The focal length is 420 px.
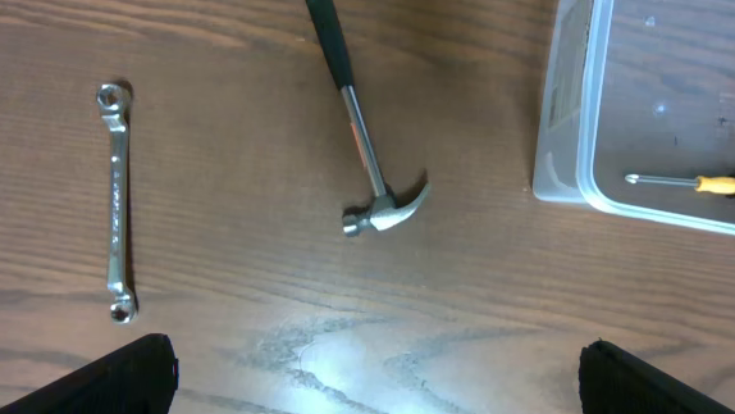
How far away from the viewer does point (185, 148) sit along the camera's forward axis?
30.0 cm

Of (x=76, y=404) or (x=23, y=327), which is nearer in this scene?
(x=76, y=404)

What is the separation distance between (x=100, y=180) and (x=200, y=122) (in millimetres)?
82

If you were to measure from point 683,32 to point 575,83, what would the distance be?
0.158 meters

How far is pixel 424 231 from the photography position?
0.295 metres

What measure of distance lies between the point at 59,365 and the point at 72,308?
0.041 meters

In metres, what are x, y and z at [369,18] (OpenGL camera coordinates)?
(0.002, 0.137, -0.303)

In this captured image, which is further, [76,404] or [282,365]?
[282,365]

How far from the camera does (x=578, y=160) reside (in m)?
0.204

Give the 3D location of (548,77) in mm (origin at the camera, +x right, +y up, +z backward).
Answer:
(129, 92, -293)

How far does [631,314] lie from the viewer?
29.0cm

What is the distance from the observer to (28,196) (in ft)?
0.983

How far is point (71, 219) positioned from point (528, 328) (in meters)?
0.334

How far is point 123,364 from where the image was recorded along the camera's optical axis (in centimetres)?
7.9

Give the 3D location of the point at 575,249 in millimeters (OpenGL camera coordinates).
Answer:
(149, -30, -293)

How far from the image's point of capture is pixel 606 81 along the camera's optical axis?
297mm

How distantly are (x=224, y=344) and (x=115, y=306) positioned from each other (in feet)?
0.260

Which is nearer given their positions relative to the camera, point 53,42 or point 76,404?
point 76,404

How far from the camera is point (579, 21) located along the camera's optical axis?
229mm

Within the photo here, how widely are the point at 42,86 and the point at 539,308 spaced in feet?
1.278

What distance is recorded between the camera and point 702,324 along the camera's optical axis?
0.289 meters
